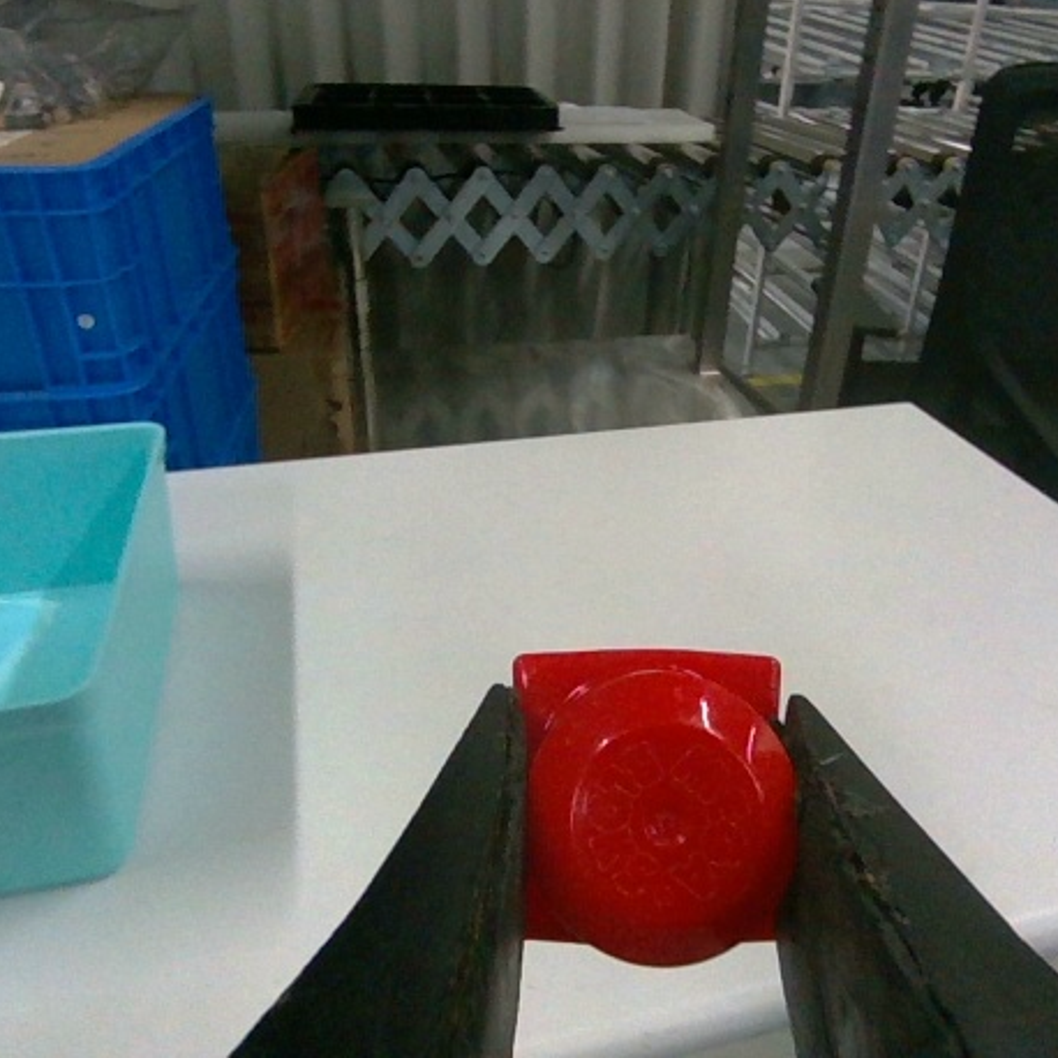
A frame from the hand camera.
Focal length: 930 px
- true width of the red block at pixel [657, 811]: 1 inch
